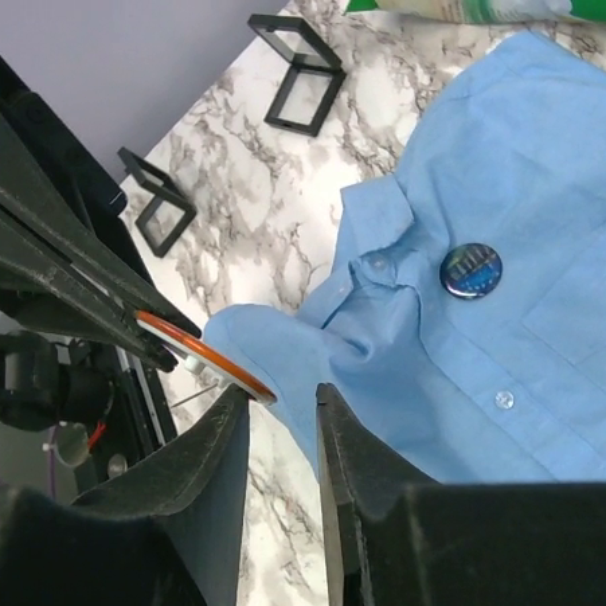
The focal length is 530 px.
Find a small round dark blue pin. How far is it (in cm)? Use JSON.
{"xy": [470, 269], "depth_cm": 38.1}
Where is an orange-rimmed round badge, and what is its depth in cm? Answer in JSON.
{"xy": [160, 328], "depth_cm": 13.8}
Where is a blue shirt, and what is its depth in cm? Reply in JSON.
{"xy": [587, 370], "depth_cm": 31.9}
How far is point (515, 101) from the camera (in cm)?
38.6
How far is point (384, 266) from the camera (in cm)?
37.6
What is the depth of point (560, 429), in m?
0.322
